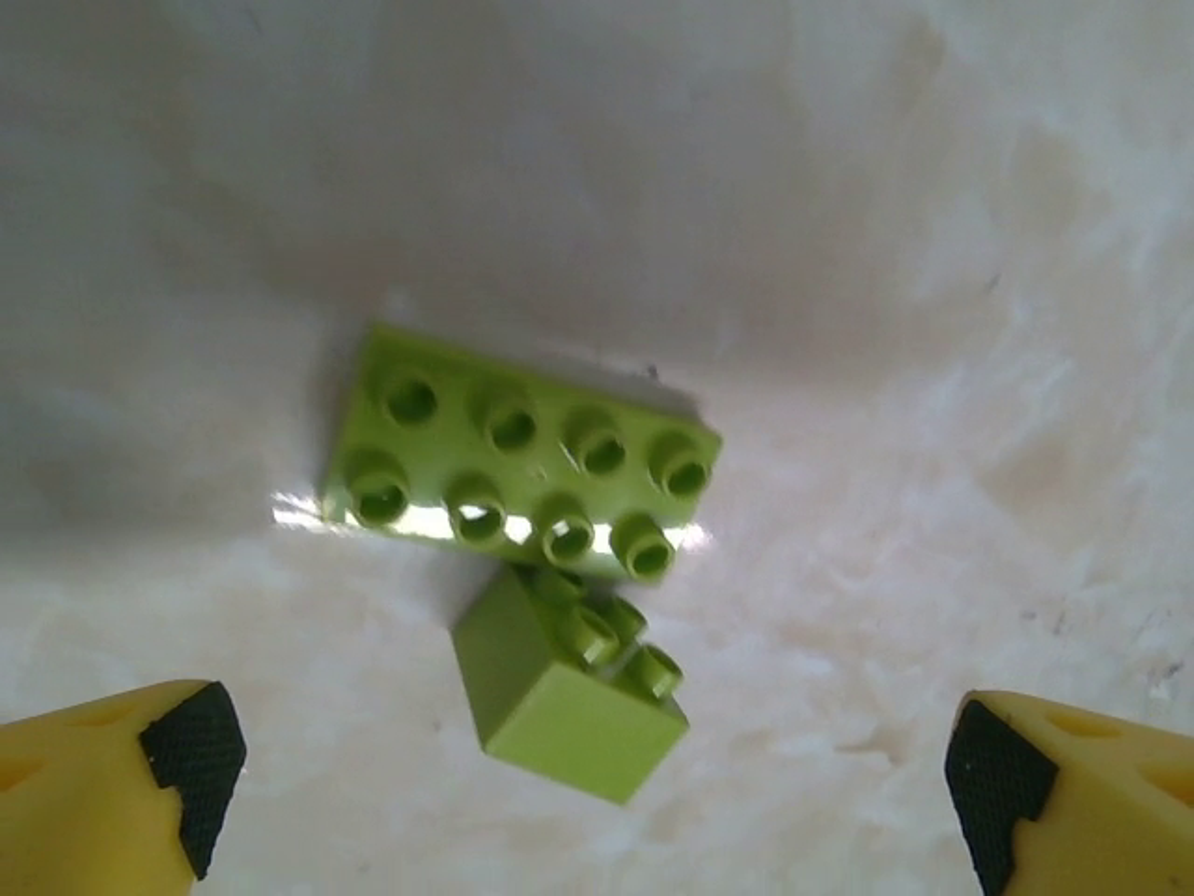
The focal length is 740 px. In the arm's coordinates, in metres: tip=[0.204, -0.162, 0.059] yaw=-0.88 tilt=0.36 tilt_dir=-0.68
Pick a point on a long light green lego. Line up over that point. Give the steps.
Long light green lego: at (467, 448)
Going straight down, the gripper lands at: (529, 605)
Offset right in the picture ≈ -0.006 m
Offset up in the picture ≈ 0.024 m
Picture right, in the arm's axes = (cos(yaw), sin(yaw)) = (cos(-0.88), sin(-0.88)) = (0.637, -0.771)
Picture up, in the arm's axes = (-sin(yaw), cos(yaw)) = (0.771, 0.637)
Move = offset right × picture right + offset up × picture up = -0.006 × (0.637, -0.771) + 0.024 × (0.771, 0.637) = (0.015, 0.020) m
New position = tip + move = (0.204, -0.162) + (0.015, 0.020) = (0.219, -0.142) m
Length of the move = √(0.015² + 0.020²) = 0.025 m
Lined up before the move (within 0.02 m)? 0.025 ≥ 0.02, so no
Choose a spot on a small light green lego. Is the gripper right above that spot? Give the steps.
Small light green lego: at (569, 699)
Going straight down, the gripper lands at: (529, 605)
Offset right in the picture ≈ 0.003 m
Offset up in the picture ≈ -0.012 m
Picture right, in the arm's axes = (cos(yaw), sin(yaw)) = (cos(-0.88), sin(-0.88)) = (0.637, -0.771)
Picture up, in the arm's axes = (-sin(yaw), cos(yaw)) = (0.771, 0.637)
Move = offset right × picture right + offset up × picture up = 0.003 × (0.637, -0.771) + (-0.012) × (0.771, 0.637) = (-0.007, -0.010) m
New position = tip + move = (0.204, -0.162) + (-0.007, -0.010) = (0.197, -0.172) m
Length of the move = √((-0.007)² + (-0.010)²) = 0.012 m
Lined up (within 0.02 m)? 0.012 < 0.02, so yes
